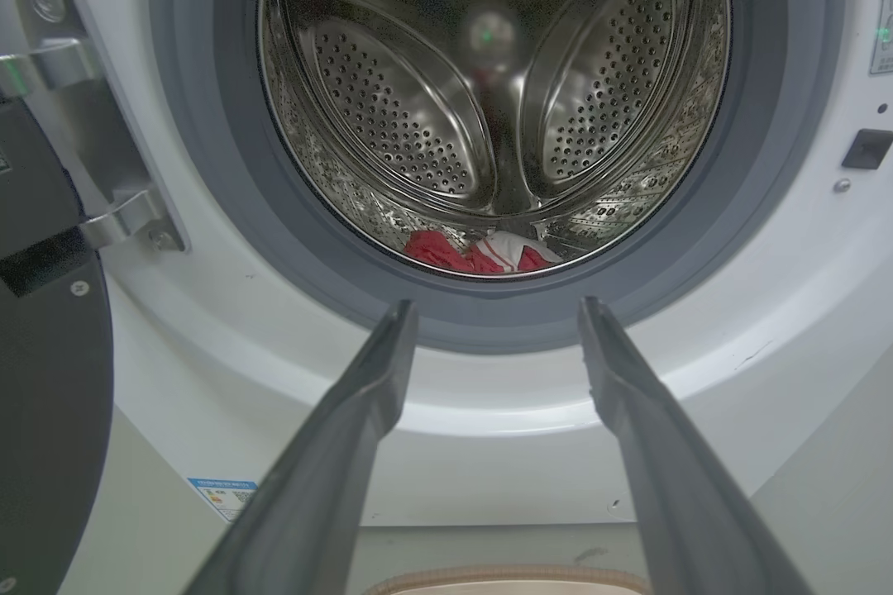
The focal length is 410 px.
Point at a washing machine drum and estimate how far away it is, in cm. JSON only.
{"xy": [419, 133], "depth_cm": 58.5}
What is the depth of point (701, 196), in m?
0.273
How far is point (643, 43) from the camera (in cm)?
52.3
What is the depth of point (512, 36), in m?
0.508
